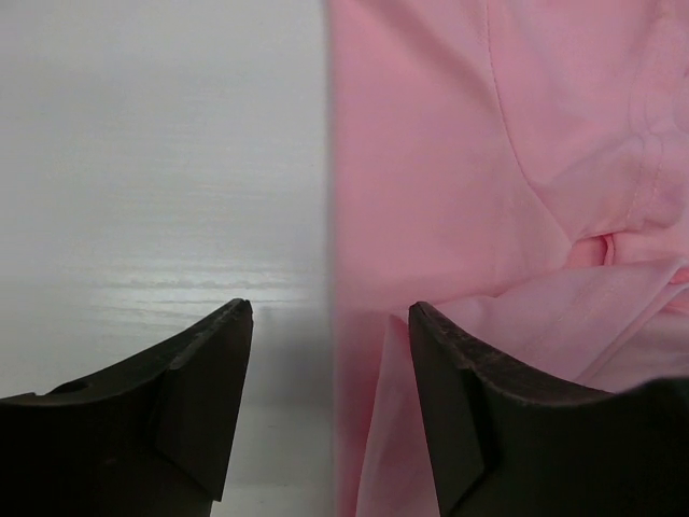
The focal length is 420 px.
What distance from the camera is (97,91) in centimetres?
18.6

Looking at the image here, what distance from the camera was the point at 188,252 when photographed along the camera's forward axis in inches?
7.09

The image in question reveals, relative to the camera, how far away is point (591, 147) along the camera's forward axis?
0.202 meters

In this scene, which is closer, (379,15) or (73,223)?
(73,223)

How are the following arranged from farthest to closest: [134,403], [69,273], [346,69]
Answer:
[346,69] > [69,273] > [134,403]

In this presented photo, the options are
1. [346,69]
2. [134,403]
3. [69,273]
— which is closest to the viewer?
[134,403]

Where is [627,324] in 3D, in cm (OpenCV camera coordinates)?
(11.6, 2.5, 17.3)

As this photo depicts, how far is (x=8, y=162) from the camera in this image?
0.179 meters

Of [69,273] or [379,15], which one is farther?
[379,15]

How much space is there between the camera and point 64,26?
0.619 feet

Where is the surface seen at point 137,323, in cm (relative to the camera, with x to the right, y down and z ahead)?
(-8.8, 2.5, 17.5)

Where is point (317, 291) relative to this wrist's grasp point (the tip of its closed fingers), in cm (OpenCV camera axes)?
(-0.7, -0.5, 3.3)

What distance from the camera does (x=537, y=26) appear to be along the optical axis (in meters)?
0.208

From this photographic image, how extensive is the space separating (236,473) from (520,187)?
0.176 meters

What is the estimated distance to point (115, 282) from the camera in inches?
6.93

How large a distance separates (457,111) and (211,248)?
0.129 m

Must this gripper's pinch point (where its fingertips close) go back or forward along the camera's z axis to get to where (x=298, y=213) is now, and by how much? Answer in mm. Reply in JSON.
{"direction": "forward", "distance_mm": 37}

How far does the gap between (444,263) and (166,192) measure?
12.6 cm

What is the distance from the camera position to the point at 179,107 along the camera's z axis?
188mm

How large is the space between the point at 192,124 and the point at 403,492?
0.587 feet

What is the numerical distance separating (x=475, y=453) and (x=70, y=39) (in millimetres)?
230

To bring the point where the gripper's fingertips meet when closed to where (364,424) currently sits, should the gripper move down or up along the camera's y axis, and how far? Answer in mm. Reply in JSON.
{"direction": "down", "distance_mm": 50}

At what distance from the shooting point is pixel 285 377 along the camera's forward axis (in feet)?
0.580

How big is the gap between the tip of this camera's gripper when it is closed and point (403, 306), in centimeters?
4.5

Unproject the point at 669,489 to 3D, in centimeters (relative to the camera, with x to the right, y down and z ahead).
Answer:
(2.8, 2.0, 3.7)

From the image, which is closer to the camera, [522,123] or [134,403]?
[134,403]

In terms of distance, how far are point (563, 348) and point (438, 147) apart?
0.103 meters
